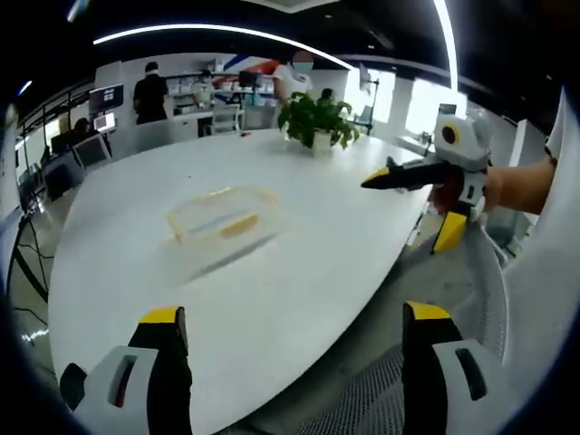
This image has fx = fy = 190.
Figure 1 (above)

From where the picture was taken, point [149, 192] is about 44.8 centimetres away.
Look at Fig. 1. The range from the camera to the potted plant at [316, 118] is 73.8 centimetres.
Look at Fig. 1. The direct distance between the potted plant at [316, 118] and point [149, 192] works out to 69.5 centimetres.
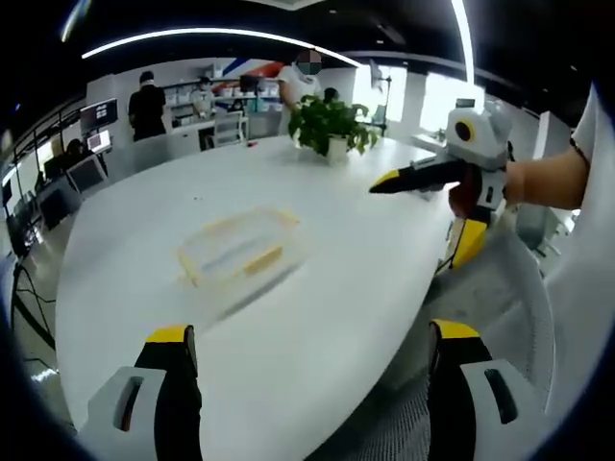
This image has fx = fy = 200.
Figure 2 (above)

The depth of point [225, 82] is 360.5 centimetres.
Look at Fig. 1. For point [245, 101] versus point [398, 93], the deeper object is point [398, 93].
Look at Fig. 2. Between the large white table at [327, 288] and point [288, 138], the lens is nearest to the large white table at [327, 288].
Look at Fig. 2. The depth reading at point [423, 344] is 23.6 centimetres.
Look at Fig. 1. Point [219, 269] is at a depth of 28.6 centimetres.
